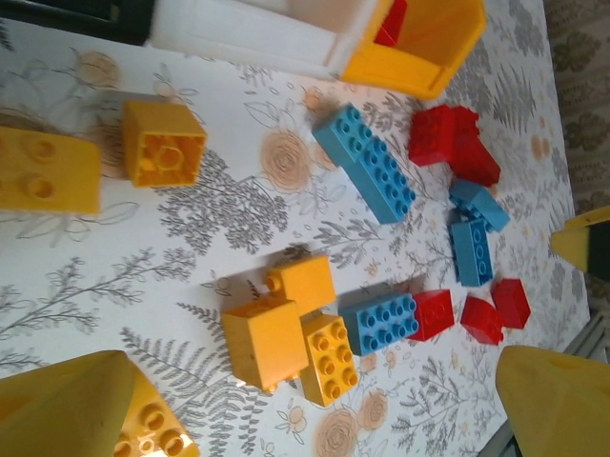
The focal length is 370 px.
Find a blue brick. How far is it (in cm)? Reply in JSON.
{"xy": [382, 321], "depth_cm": 26.3}
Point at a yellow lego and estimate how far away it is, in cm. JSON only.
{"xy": [164, 137], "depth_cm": 17.6}
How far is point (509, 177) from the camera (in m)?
0.476
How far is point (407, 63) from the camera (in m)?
0.275
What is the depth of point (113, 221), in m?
0.179
